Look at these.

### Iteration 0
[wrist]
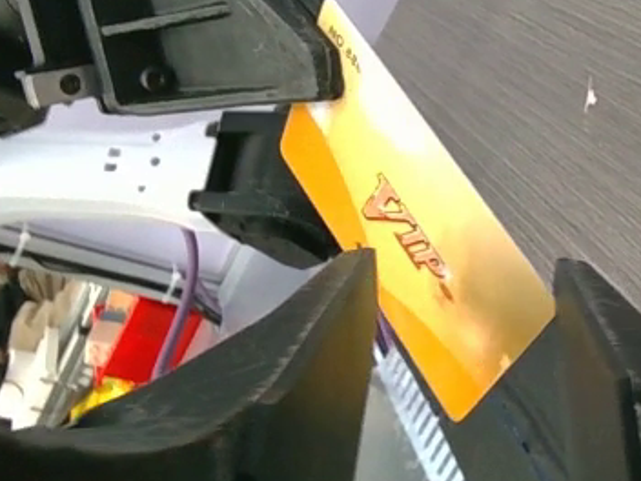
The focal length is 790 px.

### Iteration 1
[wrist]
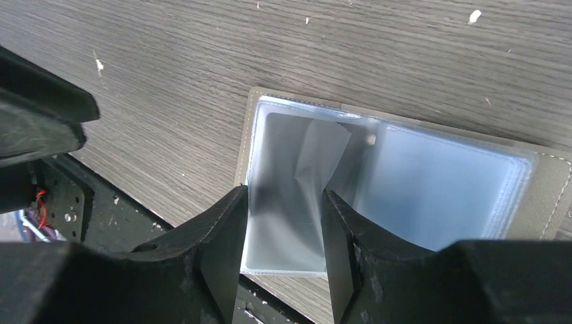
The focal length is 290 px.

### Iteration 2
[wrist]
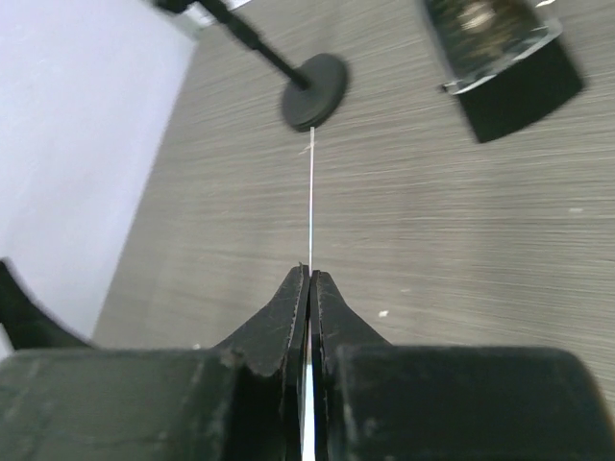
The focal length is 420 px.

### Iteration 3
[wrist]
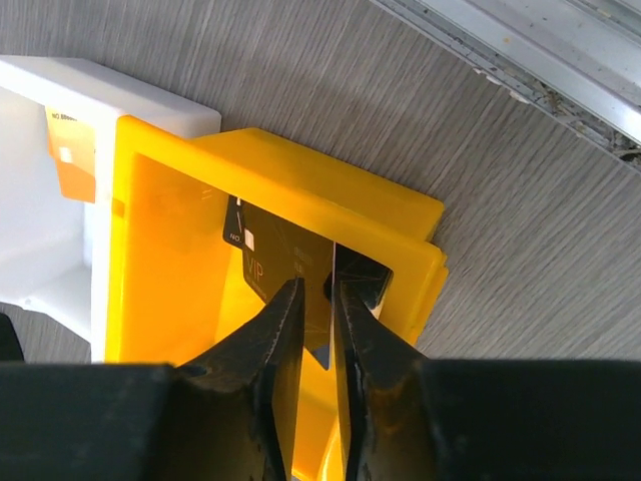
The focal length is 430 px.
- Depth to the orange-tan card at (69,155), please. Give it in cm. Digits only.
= 24.0
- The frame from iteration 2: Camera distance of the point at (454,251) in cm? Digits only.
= 34.5
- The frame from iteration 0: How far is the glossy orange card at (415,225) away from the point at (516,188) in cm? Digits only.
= 32.2
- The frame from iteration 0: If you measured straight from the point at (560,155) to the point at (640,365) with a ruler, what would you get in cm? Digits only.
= 37.2
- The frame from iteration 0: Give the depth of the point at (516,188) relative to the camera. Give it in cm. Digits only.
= 46.9
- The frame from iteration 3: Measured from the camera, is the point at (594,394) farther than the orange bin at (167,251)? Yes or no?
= No.
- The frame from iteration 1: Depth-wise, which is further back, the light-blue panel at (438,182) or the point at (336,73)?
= point at (336,73)
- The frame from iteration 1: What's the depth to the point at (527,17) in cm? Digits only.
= 11.9
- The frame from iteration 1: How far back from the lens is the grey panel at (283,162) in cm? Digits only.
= 14.7
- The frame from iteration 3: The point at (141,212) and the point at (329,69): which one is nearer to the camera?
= point at (141,212)
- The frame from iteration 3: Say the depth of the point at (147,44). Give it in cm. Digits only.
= 23.4
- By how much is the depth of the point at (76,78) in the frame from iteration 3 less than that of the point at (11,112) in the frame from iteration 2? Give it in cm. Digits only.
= 50.8
